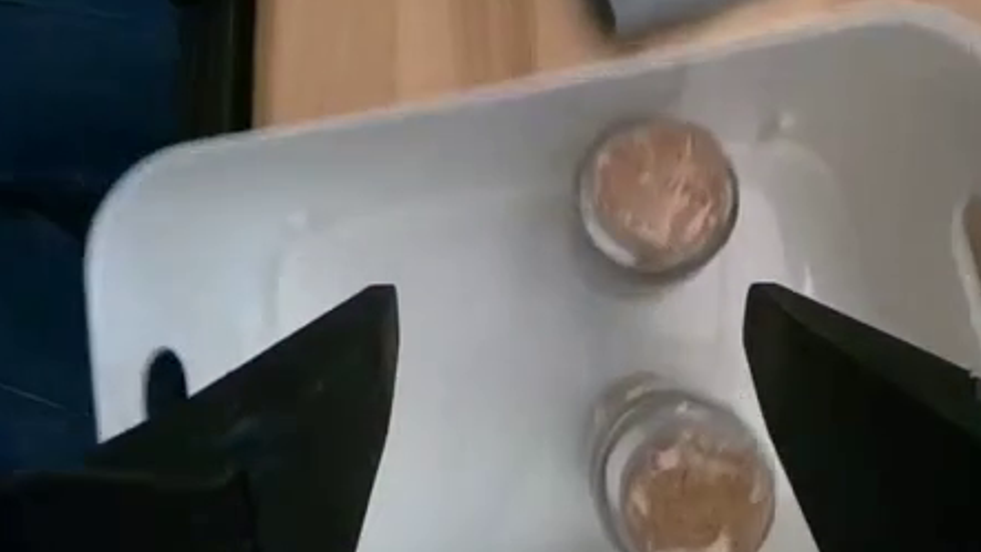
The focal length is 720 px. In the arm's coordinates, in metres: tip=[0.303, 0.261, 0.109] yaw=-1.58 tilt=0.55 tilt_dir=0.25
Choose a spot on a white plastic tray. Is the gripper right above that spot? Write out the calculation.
White plastic tray: pixel (866, 107)
Spot straight below the gripper: (596, 317)
Offset right in the picture ≈ 0.073 m
Offset up in the picture ≈ 0.054 m
Picture right, in the arm's axes = (cos(yaw), sin(yaw)) = (cos(-1.58), sin(-1.58)) = (-0.009, -1.000)
Picture up, in the arm's axes = (-sin(yaw), cos(yaw)) = (1.000, -0.009)
Move = offset right · picture right + offset up · picture up = 0.073 · (-0.009, -1.000) + 0.054 · (1.000, -0.009) = (0.053, -0.073) m
New position = tip + move = (0.303, 0.261) + (0.053, -0.073) = (0.356, 0.188) m
Length of the move = √(0.053² + (-0.073)²) = 0.090 m
Lined up (within 0.02 m)? 0.090 ≥ 0.02, so no
